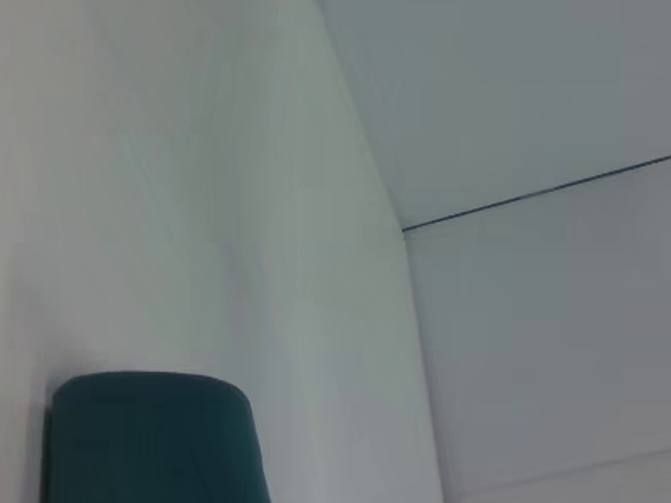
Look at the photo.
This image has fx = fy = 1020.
(1) Compare the depth of the spot at pixel [74, 261] and the shirt @ [153, 502]. Which is farther?
Solution: spot at pixel [74, 261]
(2) Out of the spot at pixel [64, 185] and the spot at pixel [273, 315], which one is the farther away?
Solution: spot at pixel [273, 315]
(3) Next: depth of the spot at pixel [459, 431] minus depth of the spot at pixel [273, 212]. (Unit: millimeters) Digits only.
Solution: 482
(4) Depth reading at the spot at pixel [105, 259] in millimeters? Digits only.
Solution: 368
(5) What's the 3D distance the spot at pixel [64, 185] to the shirt @ [153, 502] in millimeters? Digits only.
Solution: 127
(6) Give me the range from the camera to the spot at pixel [660, 381]. (Unit: millimeters) Digits only.
Solution: 1091
(7) Tell me how far it is between the spot at pixel [459, 431] and the spot at pixel [105, 259]. (Unit: millimeters) Digits only.
Solution: 817
